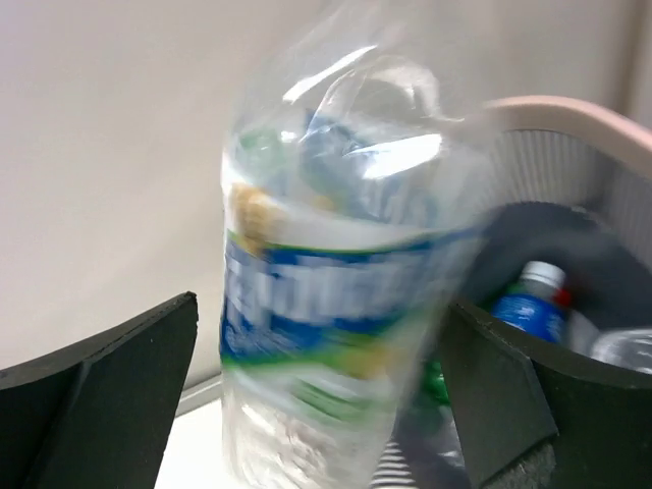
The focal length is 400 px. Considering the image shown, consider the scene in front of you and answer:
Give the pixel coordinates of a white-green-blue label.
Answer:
(342,275)

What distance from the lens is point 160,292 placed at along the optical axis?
1.620 feet

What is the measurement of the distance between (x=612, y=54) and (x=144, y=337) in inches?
16.94

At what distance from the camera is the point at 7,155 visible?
322 mm

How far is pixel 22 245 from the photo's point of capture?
394 millimetres

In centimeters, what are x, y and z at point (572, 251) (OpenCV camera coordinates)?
(21.0, 0.3, 34.4)

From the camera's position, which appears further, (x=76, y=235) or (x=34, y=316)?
(x=34, y=316)

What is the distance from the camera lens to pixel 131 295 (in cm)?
48.9

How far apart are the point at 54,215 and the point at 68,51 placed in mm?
164

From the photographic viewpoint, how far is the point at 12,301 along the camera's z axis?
454 mm

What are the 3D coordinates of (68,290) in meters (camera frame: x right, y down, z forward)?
(-0.298, 0.050, 0.458)

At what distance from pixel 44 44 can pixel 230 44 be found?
0.124 meters

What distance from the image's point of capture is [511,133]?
28.4 centimetres

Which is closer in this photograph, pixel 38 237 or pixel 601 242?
pixel 601 242

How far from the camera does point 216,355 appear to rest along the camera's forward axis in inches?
25.48

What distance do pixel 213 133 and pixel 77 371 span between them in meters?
0.290

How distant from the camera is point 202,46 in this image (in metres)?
0.287

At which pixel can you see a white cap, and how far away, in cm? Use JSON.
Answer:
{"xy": [543, 273], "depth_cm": 36.5}

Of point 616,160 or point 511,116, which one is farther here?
point 511,116
